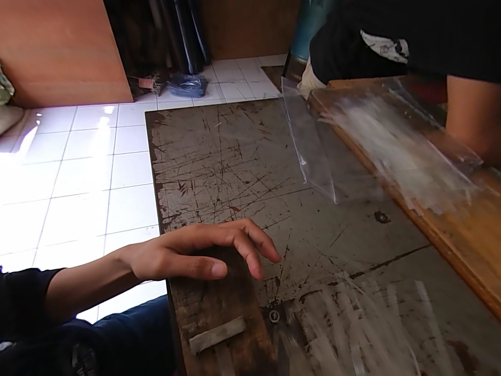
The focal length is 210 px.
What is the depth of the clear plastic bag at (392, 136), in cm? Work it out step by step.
Opposite edges: (292, 140), (479, 159)
Real span ≈ 36.5 cm
Span in pixels = √((479 − 292)² + (159 − 140)²) = 188 px
Distance = focal length × real span / span in pixels = 210 × 36.5 / 188 = 40.8 cm
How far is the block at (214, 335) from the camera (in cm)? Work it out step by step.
Opposite edges: (190, 347), (245, 322)
Real span ≈ 4.8 cm
Span in pixels = √((245 − 190)² + (347 − 322)²) = 60 px
Distance = focal length × real span / span in pixels = 210 × 4.8 / 60 = 16.8 cm
